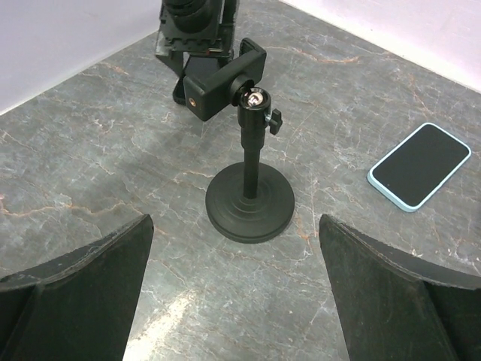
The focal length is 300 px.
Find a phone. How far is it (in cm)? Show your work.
Location: (415, 169)
Endpoints: (399, 144), (441, 186)
Size in the image = sqrt((441 - 399)**2 + (186 - 144)**2) = 59 px
Physical size ~ 7.7 cm
Distance from the camera = focal length * physical size / size in the image = 300 * 7.7 / 59 = 39.2 cm
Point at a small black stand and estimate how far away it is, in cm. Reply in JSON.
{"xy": [249, 197], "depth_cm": 35.8}
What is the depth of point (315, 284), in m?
0.326
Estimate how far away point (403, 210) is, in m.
0.373
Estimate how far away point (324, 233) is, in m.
0.141
